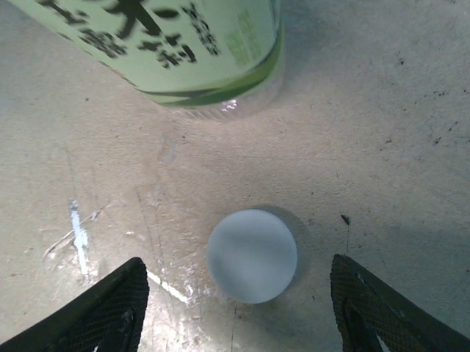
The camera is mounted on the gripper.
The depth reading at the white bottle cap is 125 millimeters.
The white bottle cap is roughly 39 millimeters across.
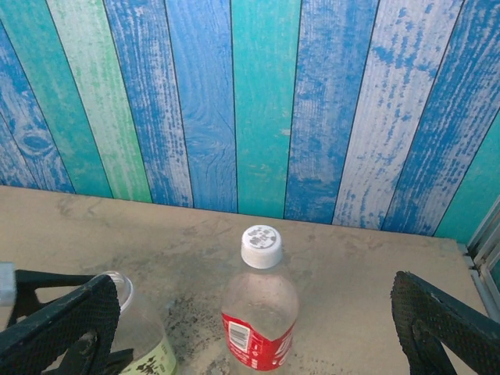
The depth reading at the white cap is 228 millimeters.
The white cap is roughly 31 millimeters across.
